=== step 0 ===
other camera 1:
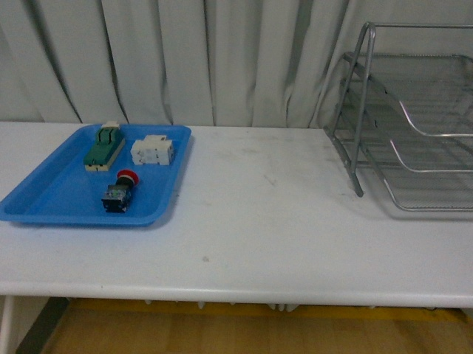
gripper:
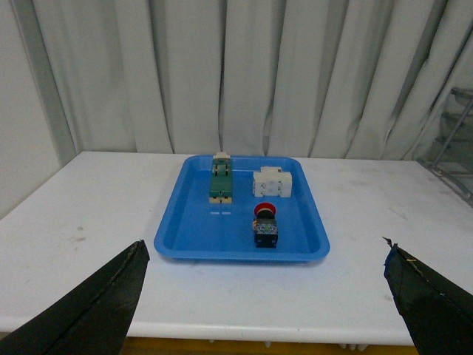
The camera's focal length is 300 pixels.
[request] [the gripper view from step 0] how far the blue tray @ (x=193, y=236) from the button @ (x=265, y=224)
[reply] A straight line from the blue tray @ (x=193, y=236) to the button @ (x=265, y=224) would be 12.4 centimeters long.
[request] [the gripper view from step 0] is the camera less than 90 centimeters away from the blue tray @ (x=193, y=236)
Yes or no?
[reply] Yes.
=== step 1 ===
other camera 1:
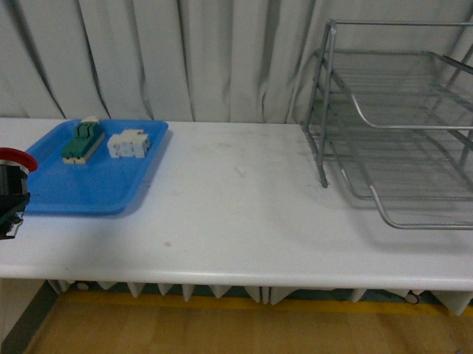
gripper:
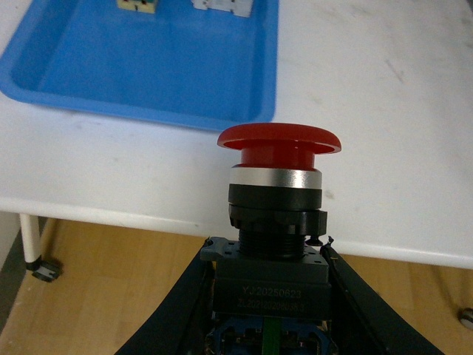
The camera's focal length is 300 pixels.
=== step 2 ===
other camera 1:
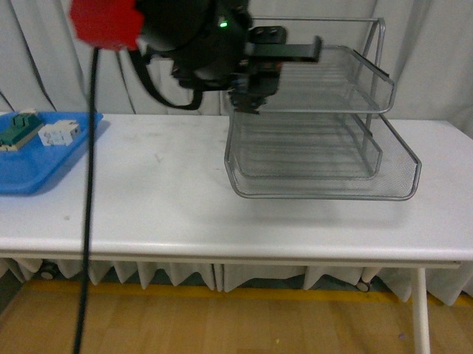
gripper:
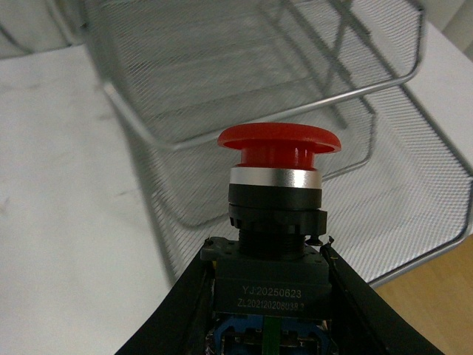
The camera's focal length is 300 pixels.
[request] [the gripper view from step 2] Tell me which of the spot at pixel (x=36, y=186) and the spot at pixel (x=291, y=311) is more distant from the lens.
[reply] Out of the spot at pixel (x=36, y=186) and the spot at pixel (x=291, y=311), the one further from the camera is the spot at pixel (x=36, y=186).
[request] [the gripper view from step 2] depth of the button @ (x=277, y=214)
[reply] Seen from the camera, the button @ (x=277, y=214) lies at a depth of 7.9 centimeters.
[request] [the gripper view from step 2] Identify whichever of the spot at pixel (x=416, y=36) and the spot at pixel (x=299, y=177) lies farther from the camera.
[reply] Of the spot at pixel (x=416, y=36) and the spot at pixel (x=299, y=177), the one farther from the camera is the spot at pixel (x=416, y=36).
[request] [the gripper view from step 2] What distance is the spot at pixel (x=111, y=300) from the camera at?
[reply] From where the picture was taken, the spot at pixel (x=111, y=300) is about 28.1 centimeters away.
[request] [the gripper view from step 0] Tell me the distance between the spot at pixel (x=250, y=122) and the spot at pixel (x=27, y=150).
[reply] Measured in 3D, the distance from the spot at pixel (x=250, y=122) to the spot at pixel (x=27, y=150) is 47.8 centimeters.
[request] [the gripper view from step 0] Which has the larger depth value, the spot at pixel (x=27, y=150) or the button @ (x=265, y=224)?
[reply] Comparing the spot at pixel (x=27, y=150) with the button @ (x=265, y=224), the object at greater depth is the spot at pixel (x=27, y=150).
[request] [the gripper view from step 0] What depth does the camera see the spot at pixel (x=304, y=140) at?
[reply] From where the picture was taken, the spot at pixel (x=304, y=140) is about 73.2 centimeters away.
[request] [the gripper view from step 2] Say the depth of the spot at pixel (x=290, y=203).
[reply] The spot at pixel (x=290, y=203) sits 8.0 centimeters from the camera.
